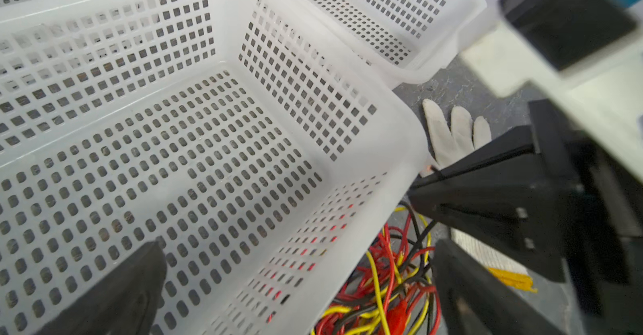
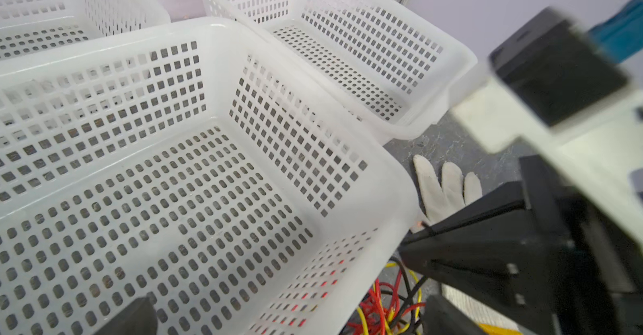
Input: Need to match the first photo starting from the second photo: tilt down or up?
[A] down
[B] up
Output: [A]
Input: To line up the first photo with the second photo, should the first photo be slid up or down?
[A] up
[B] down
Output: [B]
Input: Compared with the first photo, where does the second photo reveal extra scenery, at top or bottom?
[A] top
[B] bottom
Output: [A]
